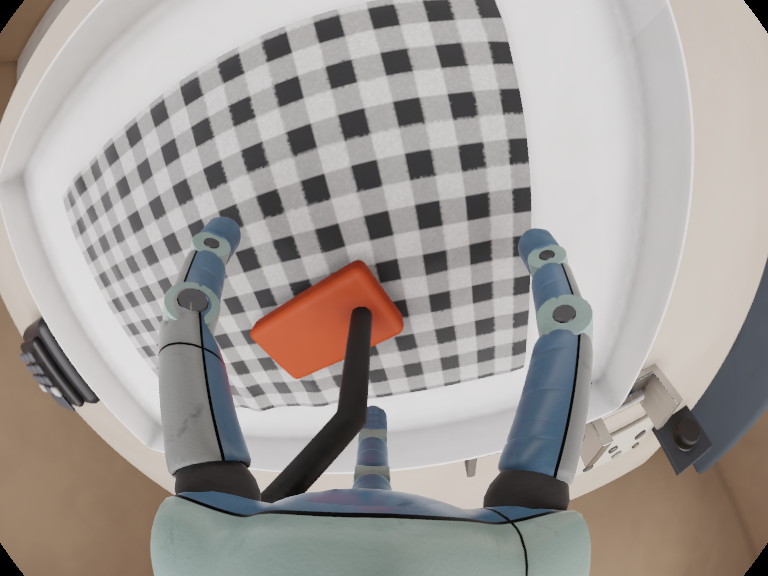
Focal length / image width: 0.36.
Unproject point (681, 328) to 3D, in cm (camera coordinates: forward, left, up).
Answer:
(20.5, -38.1, -5.2)

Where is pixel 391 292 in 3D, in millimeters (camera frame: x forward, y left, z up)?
(168, -5, -3)

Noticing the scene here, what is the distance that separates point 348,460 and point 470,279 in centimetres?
19.6

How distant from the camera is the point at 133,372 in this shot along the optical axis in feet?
0.746

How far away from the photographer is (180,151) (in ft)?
0.394

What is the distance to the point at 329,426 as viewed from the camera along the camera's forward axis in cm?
8.8

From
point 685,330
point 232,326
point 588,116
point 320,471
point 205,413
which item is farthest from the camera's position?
point 685,330

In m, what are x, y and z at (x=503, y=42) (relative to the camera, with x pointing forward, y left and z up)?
(0.093, -0.061, 0.126)

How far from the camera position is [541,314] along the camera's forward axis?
0.072 meters

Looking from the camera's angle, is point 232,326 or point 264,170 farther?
point 232,326

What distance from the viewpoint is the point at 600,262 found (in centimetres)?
16.0

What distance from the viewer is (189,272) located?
7.3 centimetres

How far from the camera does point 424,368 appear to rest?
0.200 m

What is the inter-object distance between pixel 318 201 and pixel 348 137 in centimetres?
3.7

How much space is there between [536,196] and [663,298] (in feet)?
0.422

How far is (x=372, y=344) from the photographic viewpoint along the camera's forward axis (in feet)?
0.537

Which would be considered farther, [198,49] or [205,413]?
[198,49]

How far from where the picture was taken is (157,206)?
0.444 feet

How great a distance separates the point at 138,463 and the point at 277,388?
2.595 feet

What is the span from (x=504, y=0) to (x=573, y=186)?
120mm

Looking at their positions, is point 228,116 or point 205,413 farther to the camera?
point 228,116

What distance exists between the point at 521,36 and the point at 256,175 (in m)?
0.167

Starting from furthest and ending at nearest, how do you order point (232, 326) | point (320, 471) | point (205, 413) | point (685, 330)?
1. point (685, 330)
2. point (232, 326)
3. point (320, 471)
4. point (205, 413)
